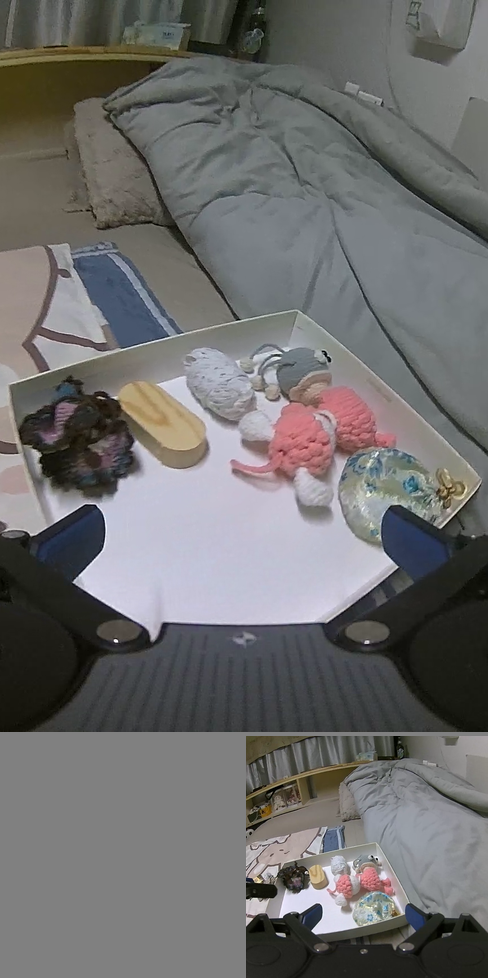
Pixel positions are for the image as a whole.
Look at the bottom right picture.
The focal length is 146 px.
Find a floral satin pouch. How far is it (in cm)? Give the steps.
Position in the image: (374, 908)
Edge pixels: (352, 913), (394, 901)
Size in the image = √((394 - 352)² + (913 - 901)²) = 44 px
Real size ≈ 8.9 cm
Distance from the camera = focal length · real size / size in the image = 146 · 8.9 / 44 = 29.5 cm
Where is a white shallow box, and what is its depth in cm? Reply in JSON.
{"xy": [384, 855], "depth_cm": 39.0}
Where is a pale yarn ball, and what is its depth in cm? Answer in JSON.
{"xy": [338, 863], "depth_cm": 40.0}
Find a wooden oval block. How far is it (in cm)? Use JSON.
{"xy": [317, 877], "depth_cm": 39.0}
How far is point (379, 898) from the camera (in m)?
0.304
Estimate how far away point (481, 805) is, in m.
0.342
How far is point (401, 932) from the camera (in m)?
0.276
